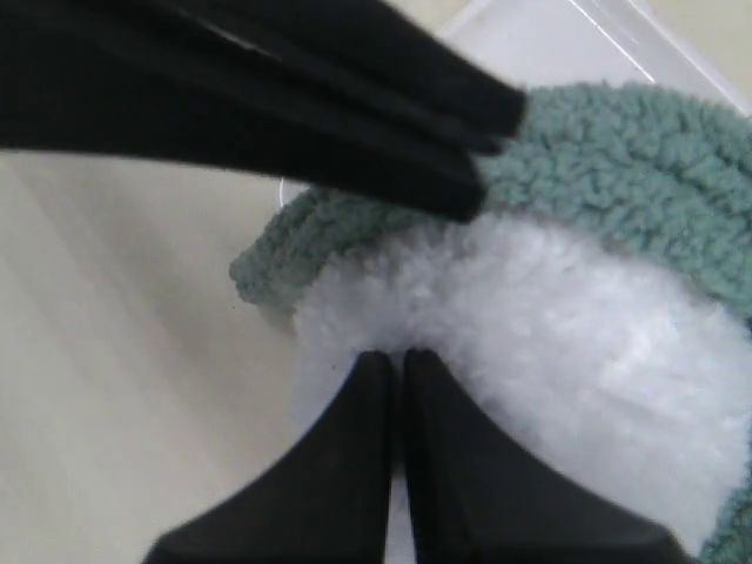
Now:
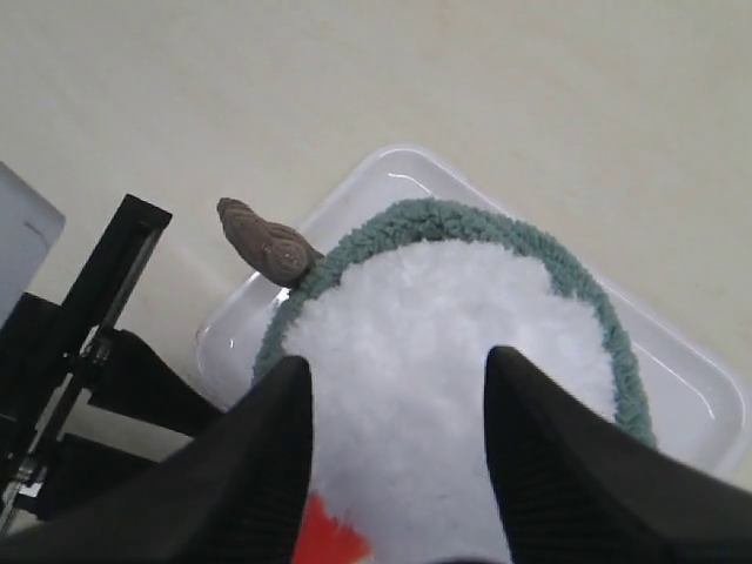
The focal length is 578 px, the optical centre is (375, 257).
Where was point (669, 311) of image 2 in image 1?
out of view
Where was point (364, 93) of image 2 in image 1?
out of view
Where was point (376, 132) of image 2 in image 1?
out of view
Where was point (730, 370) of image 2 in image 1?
out of view
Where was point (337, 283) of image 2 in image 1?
moved
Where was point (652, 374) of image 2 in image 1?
out of view
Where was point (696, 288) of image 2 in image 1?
out of view
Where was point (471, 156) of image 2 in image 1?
out of view
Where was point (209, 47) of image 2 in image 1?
out of view
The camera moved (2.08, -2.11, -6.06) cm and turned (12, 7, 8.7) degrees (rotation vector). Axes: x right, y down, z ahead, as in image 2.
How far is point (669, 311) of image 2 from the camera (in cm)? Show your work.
Match in image 1: out of view, so can't triangulate
Depth by eye: about 34.6 cm
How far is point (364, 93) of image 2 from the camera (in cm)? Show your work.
Match in image 1: out of view, so can't triangulate
Depth by eye: about 41.4 cm
